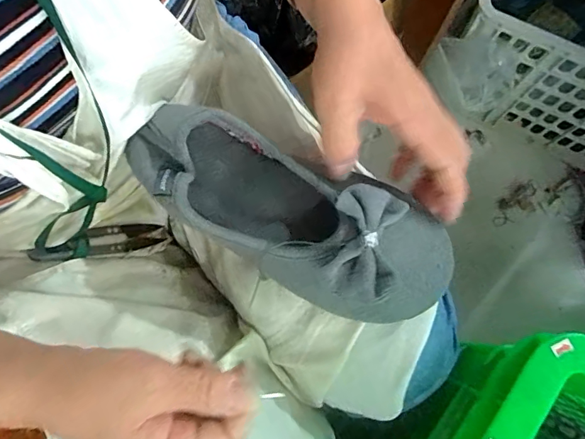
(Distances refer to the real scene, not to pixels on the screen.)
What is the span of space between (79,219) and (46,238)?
25 mm

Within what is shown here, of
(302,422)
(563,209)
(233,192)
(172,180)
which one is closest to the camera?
(172,180)

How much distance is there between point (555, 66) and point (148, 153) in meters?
0.60

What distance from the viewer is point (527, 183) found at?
84.4 cm

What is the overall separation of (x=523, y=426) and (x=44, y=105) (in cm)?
32.2

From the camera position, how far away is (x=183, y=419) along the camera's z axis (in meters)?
0.26

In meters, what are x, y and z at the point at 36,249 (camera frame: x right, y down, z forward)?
(-0.196, 0.023, 0.352)

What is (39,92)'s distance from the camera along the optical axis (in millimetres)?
232

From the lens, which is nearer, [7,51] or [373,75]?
[7,51]

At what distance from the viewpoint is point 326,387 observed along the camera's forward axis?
0.36 meters

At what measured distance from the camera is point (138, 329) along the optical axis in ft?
1.15

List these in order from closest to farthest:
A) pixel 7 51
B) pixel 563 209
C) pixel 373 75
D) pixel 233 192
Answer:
pixel 7 51 → pixel 373 75 → pixel 233 192 → pixel 563 209

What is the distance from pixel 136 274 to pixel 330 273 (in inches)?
7.15

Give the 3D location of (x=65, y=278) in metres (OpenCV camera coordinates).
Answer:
(-0.177, 0.046, 0.360)

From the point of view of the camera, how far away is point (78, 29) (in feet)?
0.71

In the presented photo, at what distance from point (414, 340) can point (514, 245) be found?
610 millimetres

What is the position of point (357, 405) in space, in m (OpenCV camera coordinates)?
(0.049, 0.139, 0.347)

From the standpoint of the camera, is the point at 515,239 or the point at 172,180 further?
the point at 515,239

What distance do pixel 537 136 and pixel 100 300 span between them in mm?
813

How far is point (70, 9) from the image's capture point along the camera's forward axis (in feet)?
0.68

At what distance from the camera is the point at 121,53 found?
24.6 centimetres

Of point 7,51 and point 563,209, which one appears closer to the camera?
point 7,51

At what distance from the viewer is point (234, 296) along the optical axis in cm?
38.2
